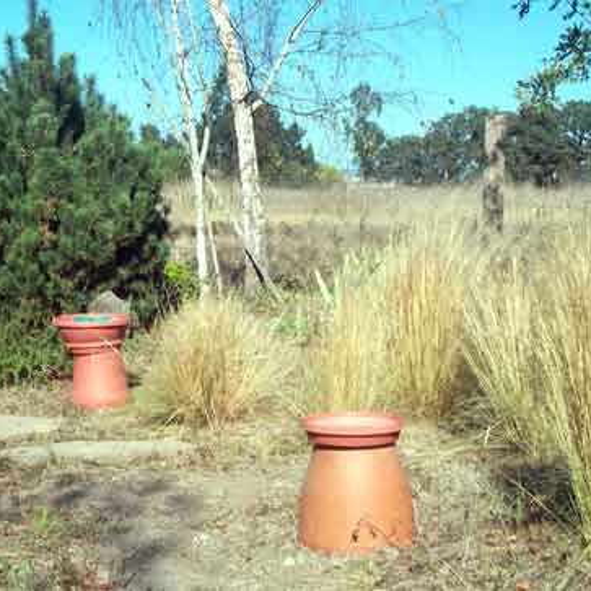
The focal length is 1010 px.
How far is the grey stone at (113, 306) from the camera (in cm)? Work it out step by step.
Opposite edges: (90, 301), (138, 326)
Actual size: about 37.8 cm
Apparent size = sqrt((138 - 90)^2 + (326 - 301)^2) = 54 px
Depth = focal length * actual size / apparent size = 1010 * 37.8 / 54 = 707.0 cm
